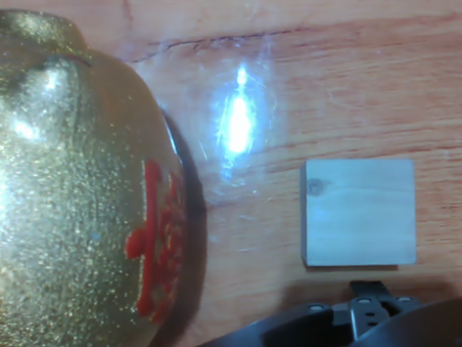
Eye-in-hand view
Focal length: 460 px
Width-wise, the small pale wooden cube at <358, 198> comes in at 5.1 cm.
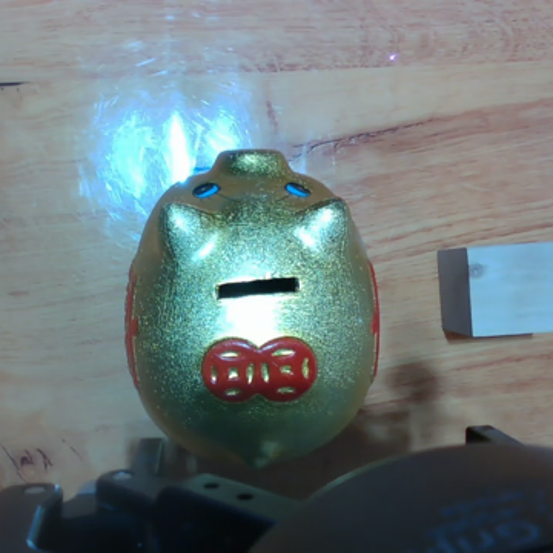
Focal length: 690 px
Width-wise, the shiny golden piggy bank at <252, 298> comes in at 12.0 cm.
